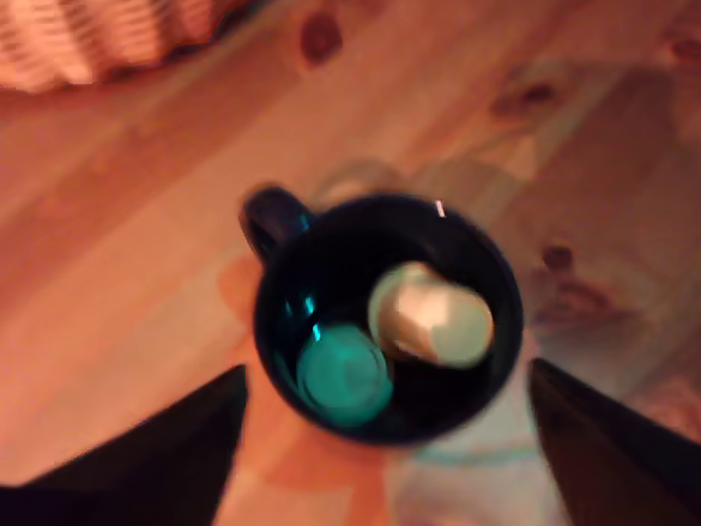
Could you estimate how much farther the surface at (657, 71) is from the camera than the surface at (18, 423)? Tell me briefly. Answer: I'd say 0.084 metres.
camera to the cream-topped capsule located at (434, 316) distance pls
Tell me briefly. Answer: Approximately 0.180 metres.
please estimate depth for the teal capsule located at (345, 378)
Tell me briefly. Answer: Maybe 0.203 metres.
